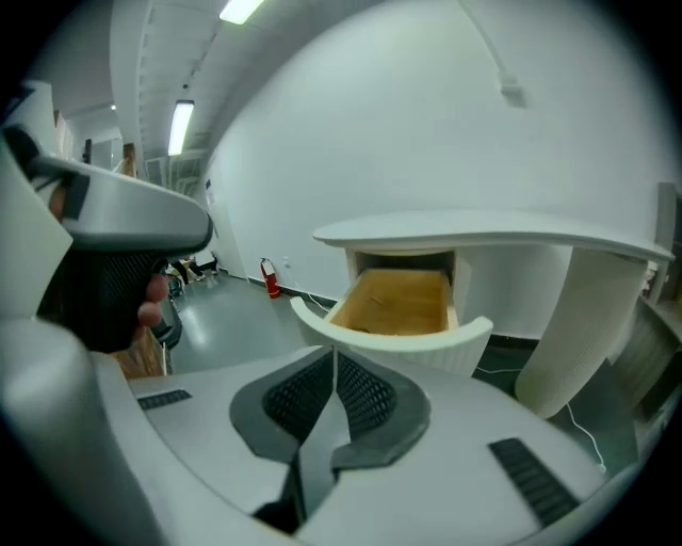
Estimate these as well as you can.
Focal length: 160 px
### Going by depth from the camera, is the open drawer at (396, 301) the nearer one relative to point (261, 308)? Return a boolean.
True

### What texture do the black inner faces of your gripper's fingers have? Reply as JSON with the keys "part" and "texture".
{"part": "inner faces of gripper fingers", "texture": "fine grid of small bumps"}

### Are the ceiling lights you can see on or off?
On

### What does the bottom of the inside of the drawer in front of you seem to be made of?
Wood

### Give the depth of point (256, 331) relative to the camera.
It's 1.27 meters away.

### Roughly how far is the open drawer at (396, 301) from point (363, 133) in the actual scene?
That's roughly 0.87 meters.

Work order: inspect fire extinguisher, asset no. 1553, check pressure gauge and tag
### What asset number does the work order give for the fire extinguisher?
1553

